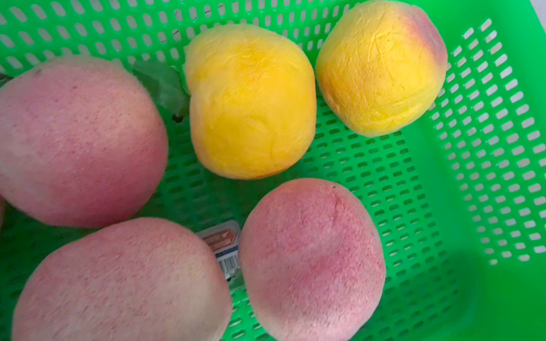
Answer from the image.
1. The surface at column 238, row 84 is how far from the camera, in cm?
The depth is 16.4 cm.
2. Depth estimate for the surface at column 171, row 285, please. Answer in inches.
Estimated at 5.7 in.
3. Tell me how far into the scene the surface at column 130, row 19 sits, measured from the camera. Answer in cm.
Roughly 18.6 cm from the viewpoint.
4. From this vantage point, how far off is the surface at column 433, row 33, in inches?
It's 7.4 in away.
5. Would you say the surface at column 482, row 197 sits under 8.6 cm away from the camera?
no
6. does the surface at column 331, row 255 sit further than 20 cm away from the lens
no
